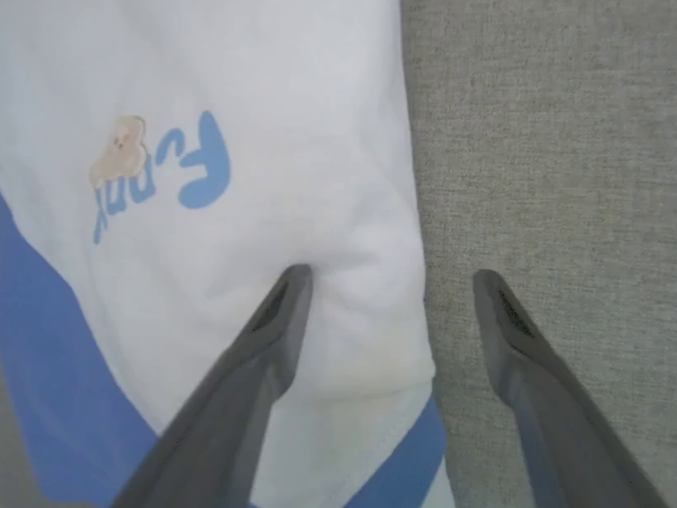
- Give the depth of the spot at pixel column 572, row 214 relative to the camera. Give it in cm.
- 11.6 cm, roughly.
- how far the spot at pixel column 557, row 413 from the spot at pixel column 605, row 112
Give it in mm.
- Around 92 mm.
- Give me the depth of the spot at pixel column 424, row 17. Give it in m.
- About 0.129 m from the camera.
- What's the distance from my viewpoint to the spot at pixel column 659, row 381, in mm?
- Maybe 110 mm.
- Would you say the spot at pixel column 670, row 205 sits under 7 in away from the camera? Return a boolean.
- True
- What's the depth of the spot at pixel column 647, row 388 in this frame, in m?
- Its depth is about 0.111 m.
